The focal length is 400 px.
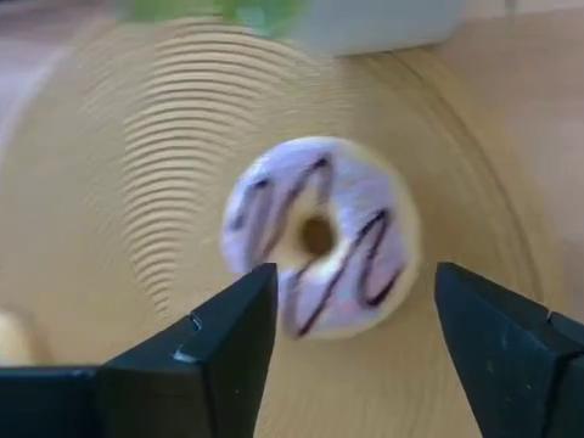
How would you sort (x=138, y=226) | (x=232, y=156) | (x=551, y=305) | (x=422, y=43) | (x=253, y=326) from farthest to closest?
(x=138, y=226), (x=232, y=156), (x=422, y=43), (x=551, y=305), (x=253, y=326)

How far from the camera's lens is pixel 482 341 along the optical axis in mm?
79

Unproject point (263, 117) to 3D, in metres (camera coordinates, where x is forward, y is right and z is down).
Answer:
(0.187, -0.013, -0.047)

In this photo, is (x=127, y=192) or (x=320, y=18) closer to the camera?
(x=320, y=18)

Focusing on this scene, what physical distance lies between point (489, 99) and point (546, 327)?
0.107 m

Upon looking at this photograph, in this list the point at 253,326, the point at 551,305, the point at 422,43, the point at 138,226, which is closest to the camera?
the point at 253,326

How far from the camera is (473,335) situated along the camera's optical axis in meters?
0.082

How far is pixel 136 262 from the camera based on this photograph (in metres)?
0.222

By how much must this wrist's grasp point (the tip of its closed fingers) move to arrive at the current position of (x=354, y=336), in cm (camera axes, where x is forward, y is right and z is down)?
(5.9, 0.6, 3.1)

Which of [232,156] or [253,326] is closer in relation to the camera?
[253,326]

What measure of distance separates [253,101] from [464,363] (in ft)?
0.481

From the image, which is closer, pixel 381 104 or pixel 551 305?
pixel 551 305

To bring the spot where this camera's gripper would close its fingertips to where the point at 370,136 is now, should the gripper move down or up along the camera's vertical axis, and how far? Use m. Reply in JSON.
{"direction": "up", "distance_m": 0.053}

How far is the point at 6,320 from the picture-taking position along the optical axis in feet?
0.892

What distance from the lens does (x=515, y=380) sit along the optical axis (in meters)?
0.068

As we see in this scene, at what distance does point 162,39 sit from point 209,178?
0.266 feet

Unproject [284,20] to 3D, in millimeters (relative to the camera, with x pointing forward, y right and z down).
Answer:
(183, -3, -91)

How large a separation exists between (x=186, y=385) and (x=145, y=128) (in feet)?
0.629

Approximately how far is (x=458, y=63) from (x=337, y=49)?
5.1 centimetres

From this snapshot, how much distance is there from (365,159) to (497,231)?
0.185ft

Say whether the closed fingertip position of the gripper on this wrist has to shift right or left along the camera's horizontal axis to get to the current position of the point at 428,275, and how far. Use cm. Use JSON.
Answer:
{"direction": "right", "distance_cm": 3.4}

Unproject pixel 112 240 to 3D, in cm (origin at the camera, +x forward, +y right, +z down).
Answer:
(23.0, -9.9, 1.2)

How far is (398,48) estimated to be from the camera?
0.158 meters

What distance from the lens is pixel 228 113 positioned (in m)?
0.196

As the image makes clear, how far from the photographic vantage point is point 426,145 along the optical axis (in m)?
0.154

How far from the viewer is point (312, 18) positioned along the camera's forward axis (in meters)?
0.174

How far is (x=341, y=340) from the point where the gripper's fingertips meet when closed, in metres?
0.070
